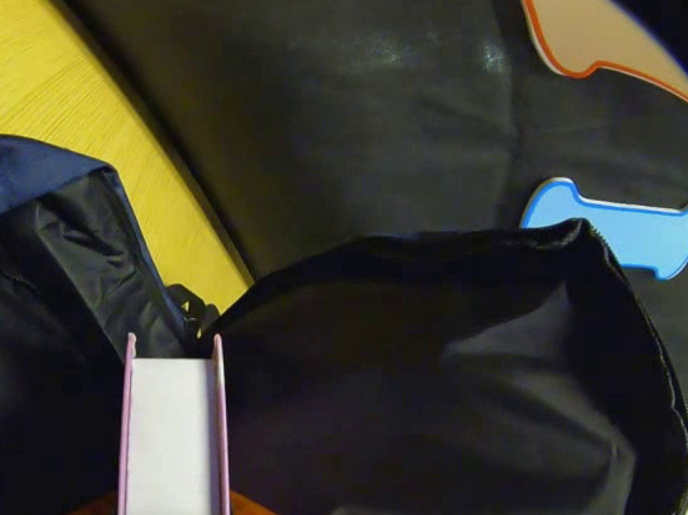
In the depth comparison of pixel column 422, row 490 and pixel column 450, row 180, the closer one is pixel column 422, row 490.
The distance from the camera to pixel column 154, row 413 is 0.11 meters.
Of pixel column 250, row 241 and pixel column 135, row 385, the one nearer the lens is pixel column 135, row 385.
The distance between the lens and pixel column 134, row 380 is 0.12 meters.
